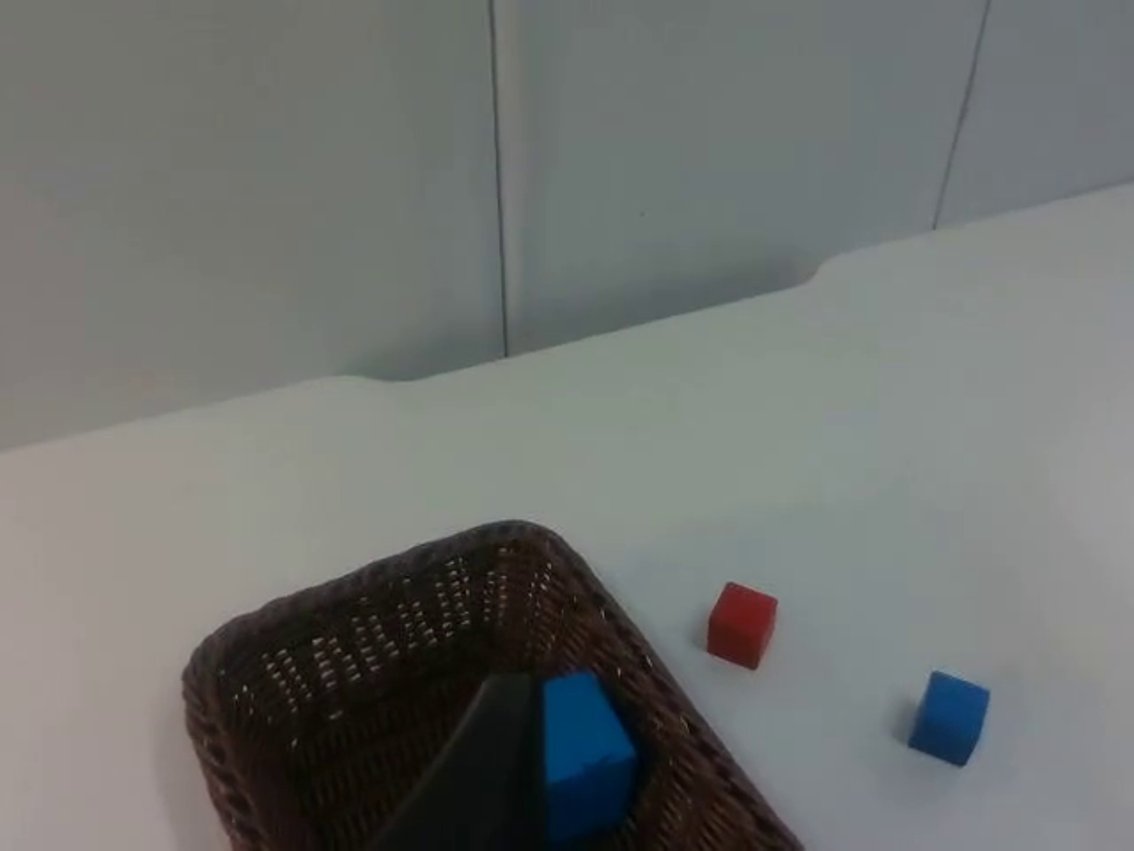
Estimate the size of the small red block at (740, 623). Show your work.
Physical size: about 3.9 cm
Edges: (727, 660), (753, 591)
Size in the image = sqrt((753 - 727)^2 + (660 - 591)^2) = 74 px
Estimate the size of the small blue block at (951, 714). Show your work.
Physical size: about 3.8 cm
Edges: (937, 756), (963, 681)
Size in the image = sqrt((963 - 937)^2 + (756 - 681)^2) = 79 px
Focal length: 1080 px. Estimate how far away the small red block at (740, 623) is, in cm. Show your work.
Depth = focal length * physical size / size in the image = 1080 * 3.9 / 74 = 56.9 cm
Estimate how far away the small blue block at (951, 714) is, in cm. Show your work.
Depth = focal length * physical size / size in the image = 1080 * 3.8 / 79 = 51.9 cm
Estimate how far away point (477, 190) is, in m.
0.736
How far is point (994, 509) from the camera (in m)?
0.676
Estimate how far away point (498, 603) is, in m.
0.565
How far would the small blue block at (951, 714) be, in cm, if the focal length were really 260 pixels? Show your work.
Depth = focal length * physical size / size in the image = 260 * 3.8 / 79 = 12.5 cm
